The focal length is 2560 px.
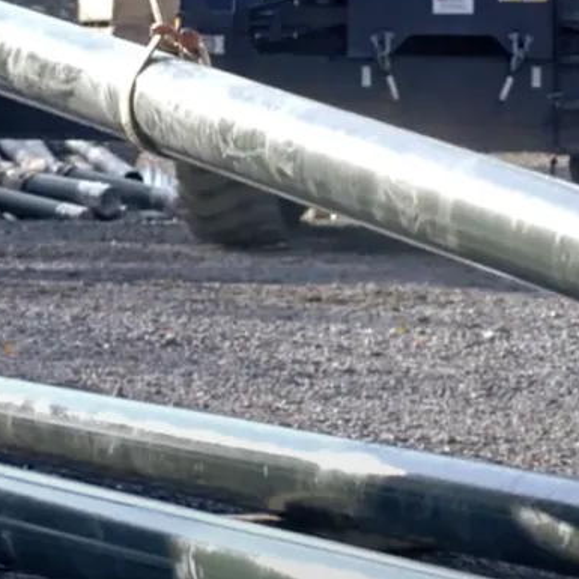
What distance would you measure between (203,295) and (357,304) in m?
0.84

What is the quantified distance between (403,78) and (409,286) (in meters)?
1.66

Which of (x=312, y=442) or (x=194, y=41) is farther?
(x=312, y=442)

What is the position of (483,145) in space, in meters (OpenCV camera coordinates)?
(1.18, -0.88, 15.59)

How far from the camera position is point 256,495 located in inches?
227

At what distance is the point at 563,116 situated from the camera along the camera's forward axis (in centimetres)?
1555

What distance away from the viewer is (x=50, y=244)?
16.6 meters

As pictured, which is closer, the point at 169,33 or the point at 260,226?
the point at 169,33

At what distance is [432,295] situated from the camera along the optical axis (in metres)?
14.0

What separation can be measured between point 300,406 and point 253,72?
257 inches

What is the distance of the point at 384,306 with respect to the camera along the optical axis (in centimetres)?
1340

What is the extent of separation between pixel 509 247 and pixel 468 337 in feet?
26.4

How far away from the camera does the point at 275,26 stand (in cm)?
1576

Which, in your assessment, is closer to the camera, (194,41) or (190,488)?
(194,41)

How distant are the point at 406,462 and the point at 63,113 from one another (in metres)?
1.20

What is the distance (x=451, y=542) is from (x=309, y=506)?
1.37ft

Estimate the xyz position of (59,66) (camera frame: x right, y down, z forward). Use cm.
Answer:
(-42, -40, 466)

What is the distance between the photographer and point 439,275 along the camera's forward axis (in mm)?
15124

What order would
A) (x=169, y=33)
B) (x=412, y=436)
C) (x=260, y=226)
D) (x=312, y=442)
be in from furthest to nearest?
(x=260, y=226)
(x=412, y=436)
(x=312, y=442)
(x=169, y=33)

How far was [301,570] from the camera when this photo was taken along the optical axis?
460 centimetres

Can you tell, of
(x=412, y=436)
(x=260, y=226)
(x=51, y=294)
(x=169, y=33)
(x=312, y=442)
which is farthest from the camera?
(x=260, y=226)

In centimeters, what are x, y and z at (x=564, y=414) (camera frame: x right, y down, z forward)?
(100, 45, 933)

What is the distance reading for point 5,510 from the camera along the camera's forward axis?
5.44 meters
